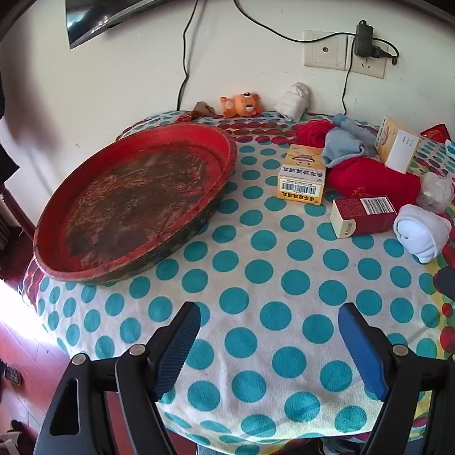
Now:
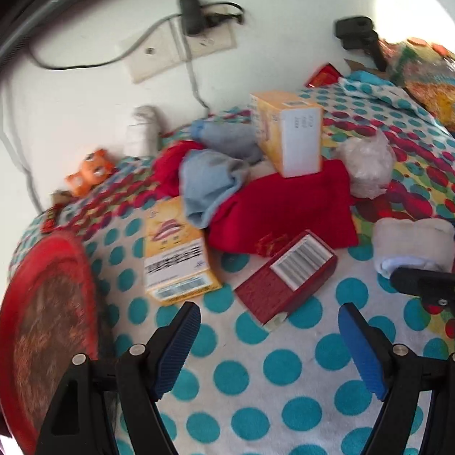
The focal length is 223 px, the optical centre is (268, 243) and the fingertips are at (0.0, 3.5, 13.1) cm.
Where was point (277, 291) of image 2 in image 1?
[358, 210]
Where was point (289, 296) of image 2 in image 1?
[363, 215]
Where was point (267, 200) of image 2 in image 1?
[372, 170]
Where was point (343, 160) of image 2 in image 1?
[421, 179]
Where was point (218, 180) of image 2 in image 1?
[352, 146]
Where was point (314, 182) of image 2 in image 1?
[399, 178]
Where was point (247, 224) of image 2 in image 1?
[356, 175]
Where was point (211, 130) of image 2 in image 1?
[349, 125]
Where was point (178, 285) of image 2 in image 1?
[299, 184]
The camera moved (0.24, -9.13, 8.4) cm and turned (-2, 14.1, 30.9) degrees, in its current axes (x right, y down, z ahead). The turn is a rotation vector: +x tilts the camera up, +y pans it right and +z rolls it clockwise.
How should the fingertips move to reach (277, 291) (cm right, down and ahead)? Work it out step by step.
In image 1: (358, 210)
Lens distortion: small
With the camera's turn undone = (358, 210) rotated by (2, -14.1, -30.9) degrees = (272, 179)
Shift in y = 179 − 291 = -112 px
Pixels from centre = 179 − 243 = -64 px
Depth = (focal length × move down − pixels from centre × move ahead) / shift = (223 × (-9.13) − (-64) × 8.4) / (-112) = (-2035.99 − (-537.6)) / (-112) = -1498.39 / (-112) = 13.4 cm
Right of the camera = (x − centre x) × depth / focal length = (277 − 268) × 13.4 / 223 = 0.5 cm
Down from the camera = (y − centre y) × depth / focal length = (291 − 243) × 13.4 / 223 = 2.9 cm
From the fingertips = (right, down, depth) − fingertips = (0.5, 2.9, 13.4) − (0.0, 3.5, 13.1) = (0.5, -0.6, 0.3) cm
Between the fingers? yes
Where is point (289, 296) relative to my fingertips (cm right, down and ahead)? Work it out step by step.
In image 1: (363, 215)
Lens distortion: too large to triangulate
Estimated depth ≈ 12.2 cm
Right of the camera = (x − centre x) × depth / focal length = (289 − 268) × 12.2 / 223 = 1.1 cm
Down from the camera = (y − centre y) × depth / focal length = (296 − 243) × 12.2 / 223 = 2.9 cm
From the fingertips = (right, down, depth) − fingertips = (1.1, 2.9, 12.2) − (0.0, 3.5, 13.1) = (1.1, -0.6, -0.9) cm
Between the fingers? yes
